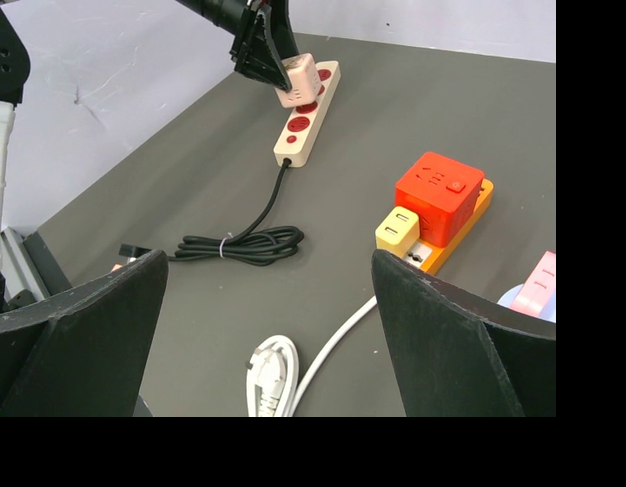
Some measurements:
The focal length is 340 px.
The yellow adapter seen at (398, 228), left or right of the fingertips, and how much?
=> 4.6 inches to the right
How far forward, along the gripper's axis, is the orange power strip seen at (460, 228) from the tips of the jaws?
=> 4.9 inches
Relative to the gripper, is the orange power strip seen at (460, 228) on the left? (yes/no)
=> No
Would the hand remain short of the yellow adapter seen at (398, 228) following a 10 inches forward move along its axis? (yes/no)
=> No
